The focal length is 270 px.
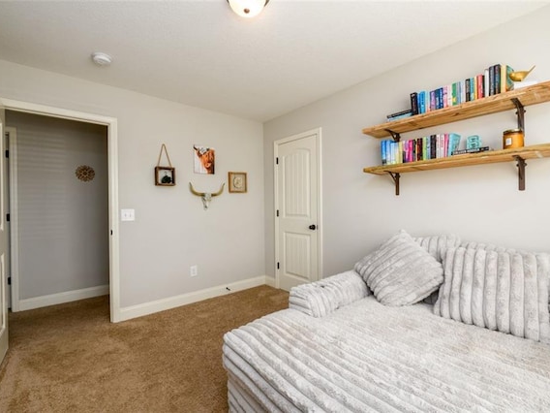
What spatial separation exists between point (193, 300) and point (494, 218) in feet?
9.91

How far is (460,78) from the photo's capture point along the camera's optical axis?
6.94 ft

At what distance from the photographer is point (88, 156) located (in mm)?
3477

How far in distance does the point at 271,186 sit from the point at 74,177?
255 centimetres

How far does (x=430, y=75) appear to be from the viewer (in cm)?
227

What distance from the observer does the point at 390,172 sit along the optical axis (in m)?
2.40

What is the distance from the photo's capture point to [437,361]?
1178mm

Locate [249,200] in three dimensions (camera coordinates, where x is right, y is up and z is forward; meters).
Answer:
(-0.37, 0.09, 3.81)

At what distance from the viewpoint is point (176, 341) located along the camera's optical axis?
2.30m

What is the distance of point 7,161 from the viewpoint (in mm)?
2919

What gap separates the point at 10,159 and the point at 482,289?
14.6 feet

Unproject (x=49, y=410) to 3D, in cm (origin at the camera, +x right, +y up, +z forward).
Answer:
(-130, -118, 152)

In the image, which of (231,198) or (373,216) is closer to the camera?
(373,216)

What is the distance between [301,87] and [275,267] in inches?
90.6

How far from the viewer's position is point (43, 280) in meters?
3.14

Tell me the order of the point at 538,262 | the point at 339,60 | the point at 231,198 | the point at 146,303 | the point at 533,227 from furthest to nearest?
the point at 231,198 > the point at 146,303 > the point at 339,60 > the point at 533,227 > the point at 538,262

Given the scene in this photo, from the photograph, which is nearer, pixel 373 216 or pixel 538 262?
pixel 538 262

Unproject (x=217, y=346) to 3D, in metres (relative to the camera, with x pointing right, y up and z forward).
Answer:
(-0.48, -1.15, 2.23)

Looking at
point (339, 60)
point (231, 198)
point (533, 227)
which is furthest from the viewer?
point (231, 198)

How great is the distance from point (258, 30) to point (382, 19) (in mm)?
835

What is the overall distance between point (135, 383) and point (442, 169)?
2724mm

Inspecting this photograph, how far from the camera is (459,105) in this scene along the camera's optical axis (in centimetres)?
187

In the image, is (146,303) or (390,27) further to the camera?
(146,303)
